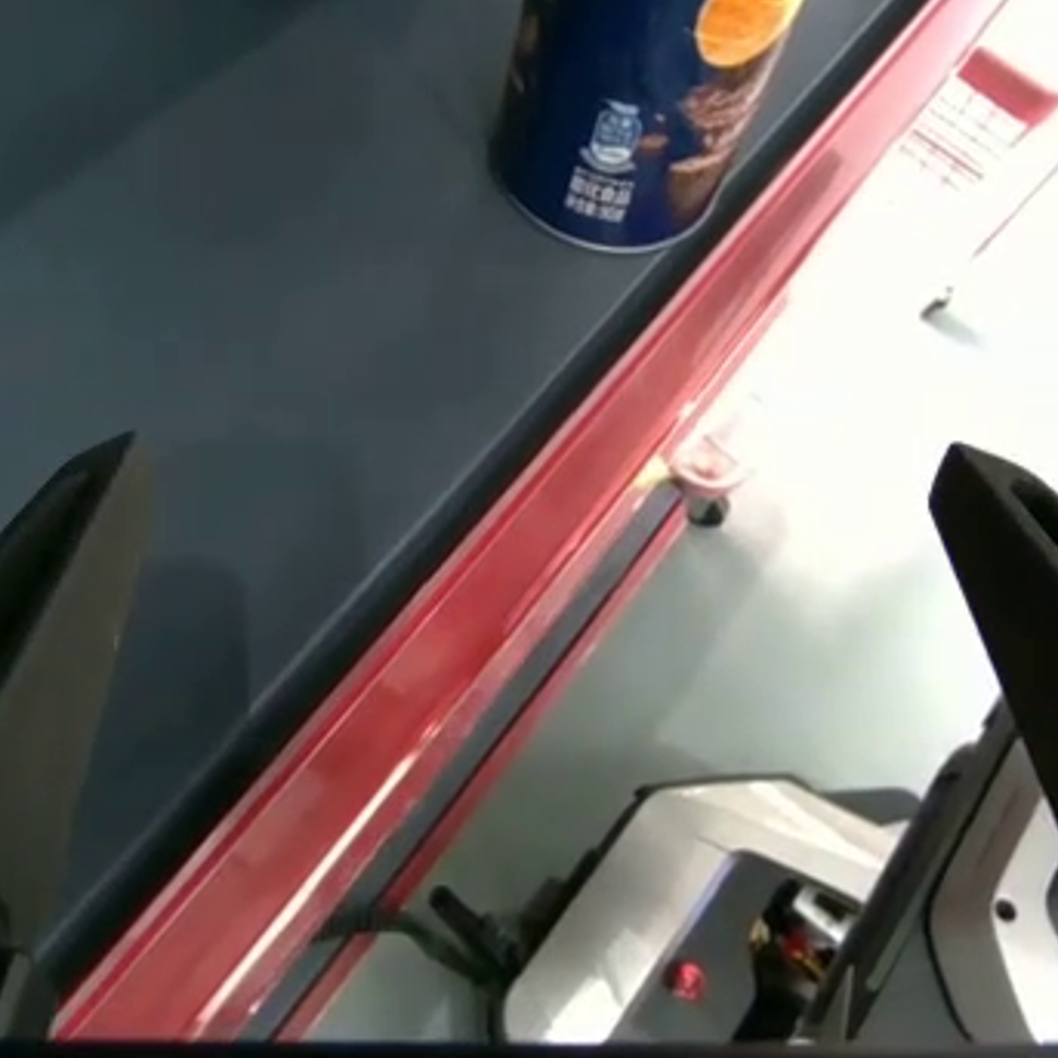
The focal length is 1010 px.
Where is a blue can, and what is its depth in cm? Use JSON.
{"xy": [655, 23], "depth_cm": 21.9}
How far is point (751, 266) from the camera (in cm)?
30.0
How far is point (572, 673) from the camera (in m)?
1.17
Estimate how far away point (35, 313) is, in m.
0.25
